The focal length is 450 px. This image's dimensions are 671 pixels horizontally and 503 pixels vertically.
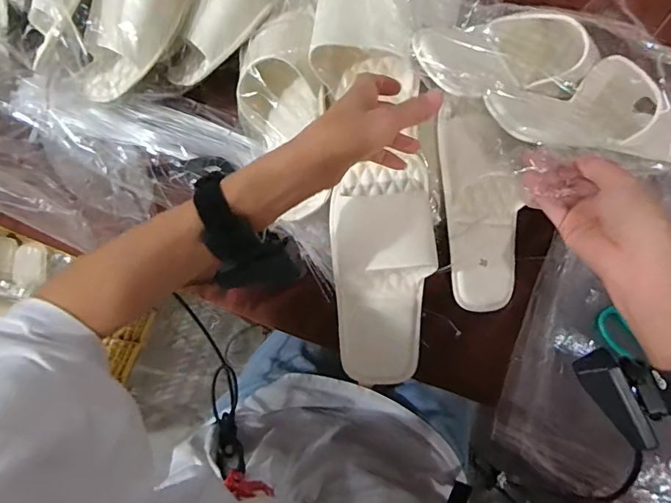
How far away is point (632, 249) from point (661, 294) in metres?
0.034

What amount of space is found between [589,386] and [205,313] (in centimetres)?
109.9

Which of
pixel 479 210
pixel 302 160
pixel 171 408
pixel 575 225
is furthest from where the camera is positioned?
pixel 171 408

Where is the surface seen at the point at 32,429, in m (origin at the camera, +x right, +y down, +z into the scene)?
(-0.172, 0.101, 0.254)

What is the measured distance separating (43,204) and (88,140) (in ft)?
0.482

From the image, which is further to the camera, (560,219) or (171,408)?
(171,408)

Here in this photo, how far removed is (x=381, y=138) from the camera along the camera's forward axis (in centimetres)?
32.3

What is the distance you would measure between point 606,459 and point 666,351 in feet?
0.631

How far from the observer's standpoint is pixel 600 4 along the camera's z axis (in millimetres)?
560

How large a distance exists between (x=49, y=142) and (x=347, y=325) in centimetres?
42.0

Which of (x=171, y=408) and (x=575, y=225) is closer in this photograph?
(x=575, y=225)

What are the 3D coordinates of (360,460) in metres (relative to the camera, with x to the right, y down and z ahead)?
(0.032, 0.267, 0.573)

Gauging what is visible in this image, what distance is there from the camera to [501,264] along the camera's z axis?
1.560 ft

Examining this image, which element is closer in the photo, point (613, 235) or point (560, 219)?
point (613, 235)

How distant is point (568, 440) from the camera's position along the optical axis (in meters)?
0.436

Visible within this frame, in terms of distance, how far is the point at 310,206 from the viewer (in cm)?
46.2

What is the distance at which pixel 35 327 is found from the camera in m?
0.293

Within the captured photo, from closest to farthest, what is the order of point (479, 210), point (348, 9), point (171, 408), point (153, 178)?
1. point (348, 9)
2. point (479, 210)
3. point (153, 178)
4. point (171, 408)

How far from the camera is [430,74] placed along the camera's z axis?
42.0cm

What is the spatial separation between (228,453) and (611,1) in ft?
2.378

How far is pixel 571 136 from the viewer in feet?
1.337

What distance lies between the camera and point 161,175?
0.528 metres

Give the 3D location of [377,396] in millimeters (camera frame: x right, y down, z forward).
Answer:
(64, 219, 675)
